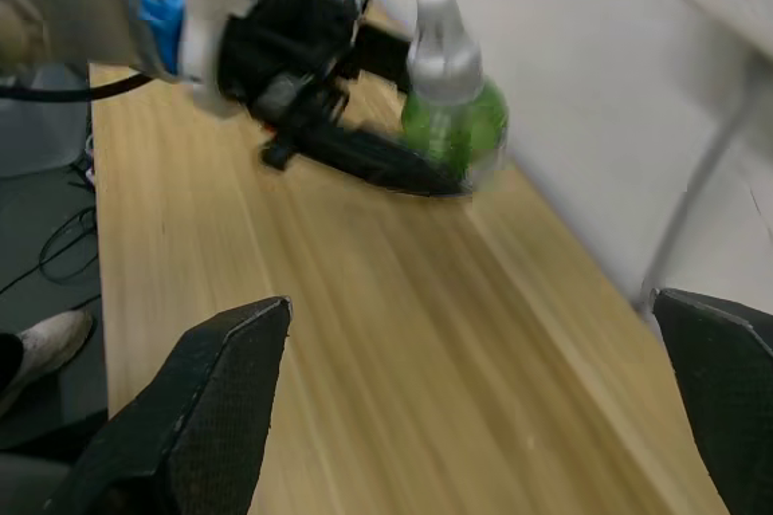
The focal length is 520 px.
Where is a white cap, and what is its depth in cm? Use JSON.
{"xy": [446, 62], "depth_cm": 20.2}
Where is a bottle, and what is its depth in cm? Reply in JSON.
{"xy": [454, 111], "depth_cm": 21.1}
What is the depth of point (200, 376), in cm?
6.9
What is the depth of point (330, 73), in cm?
22.1
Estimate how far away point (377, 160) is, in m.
0.207
